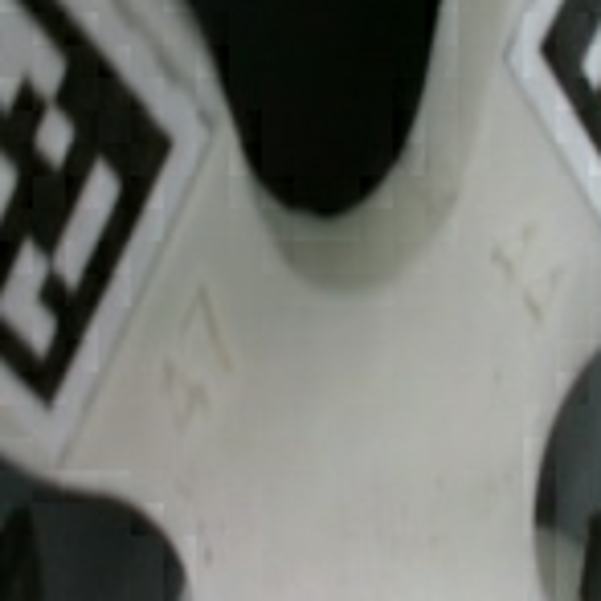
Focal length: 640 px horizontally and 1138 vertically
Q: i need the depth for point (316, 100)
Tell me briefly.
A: 10.9 cm, roughly.
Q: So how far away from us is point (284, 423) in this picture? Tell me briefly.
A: Roughly 7.5 cm.
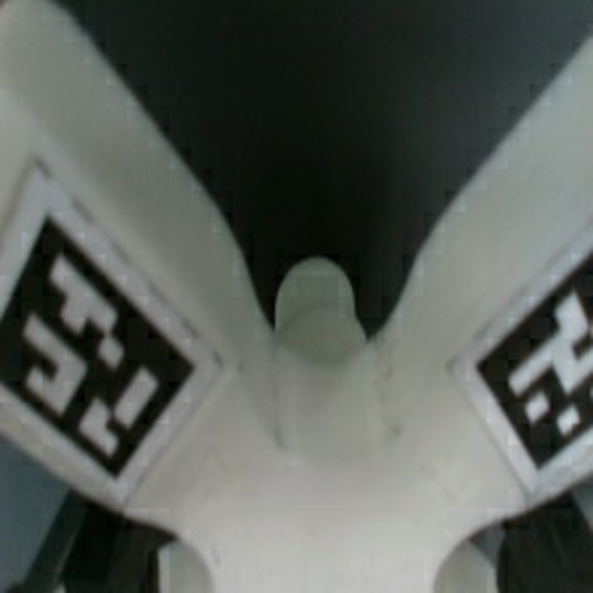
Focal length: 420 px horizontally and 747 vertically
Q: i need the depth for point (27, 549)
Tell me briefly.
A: 11.6 cm, roughly.
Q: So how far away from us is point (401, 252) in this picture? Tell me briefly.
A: Roughly 10.5 cm.
